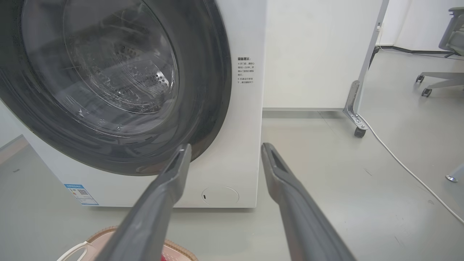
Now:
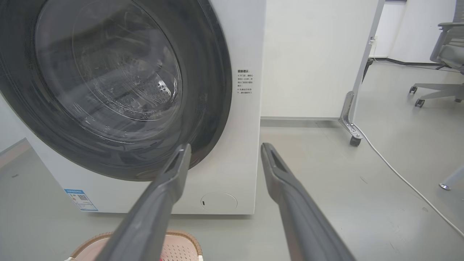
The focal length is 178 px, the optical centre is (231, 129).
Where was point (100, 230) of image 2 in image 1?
[105, 224]
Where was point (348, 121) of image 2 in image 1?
[353, 112]
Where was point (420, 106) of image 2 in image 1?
[427, 95]
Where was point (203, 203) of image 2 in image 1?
[204, 196]
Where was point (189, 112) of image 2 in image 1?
[187, 104]
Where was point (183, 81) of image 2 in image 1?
[179, 71]
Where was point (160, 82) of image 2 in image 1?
[158, 73]
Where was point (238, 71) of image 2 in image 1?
[238, 58]
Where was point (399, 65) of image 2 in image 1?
[406, 54]
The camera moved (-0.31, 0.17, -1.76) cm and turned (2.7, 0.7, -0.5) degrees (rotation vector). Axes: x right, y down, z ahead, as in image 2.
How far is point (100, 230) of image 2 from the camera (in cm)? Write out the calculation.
In image 1: (105, 224)
Lens distortion: small
With the camera's turn undone = (105, 224) rotated by (-2.7, -0.7, 0.5) degrees = (97, 235)
Disparity in y = 235 - 230 = 5 px, too small to triangulate
Estimated depth ≈ 54.2 cm
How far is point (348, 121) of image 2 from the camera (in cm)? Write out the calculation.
In image 1: (353, 112)
Lens distortion: small
With the camera's turn undone = (353, 112) rotated by (-2.7, -0.7, 0.5) degrees = (350, 122)
Disparity in x = 350 - 348 = 2 px, too small to triangulate
Estimated depth ≈ 98.3 cm
